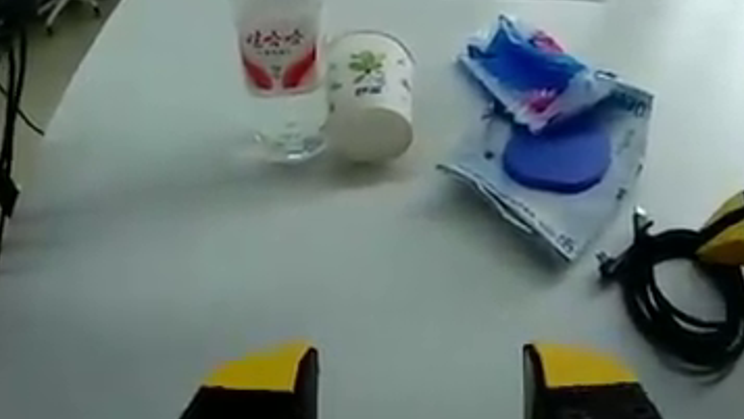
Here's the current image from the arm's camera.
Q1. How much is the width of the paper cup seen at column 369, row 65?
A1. ~5.5 centimeters

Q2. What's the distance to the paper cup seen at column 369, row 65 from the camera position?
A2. ~29.1 centimeters

